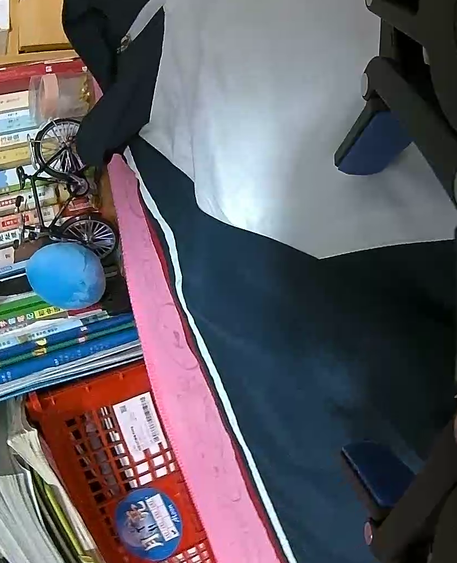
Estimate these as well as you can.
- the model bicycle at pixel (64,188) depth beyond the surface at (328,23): 27.6 cm
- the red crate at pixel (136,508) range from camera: 38.5 cm
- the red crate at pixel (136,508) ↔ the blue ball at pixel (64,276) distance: 25.2 cm
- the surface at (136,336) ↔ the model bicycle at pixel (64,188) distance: 17.4 cm
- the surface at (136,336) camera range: 41.2 cm
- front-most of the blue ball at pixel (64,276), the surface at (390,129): The surface at (390,129)
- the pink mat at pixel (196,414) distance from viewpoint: 34.0 cm
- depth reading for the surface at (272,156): 16.9 cm
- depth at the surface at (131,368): 39.4 cm
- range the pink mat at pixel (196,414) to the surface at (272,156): 24.3 cm
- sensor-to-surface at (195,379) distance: 32.7 cm
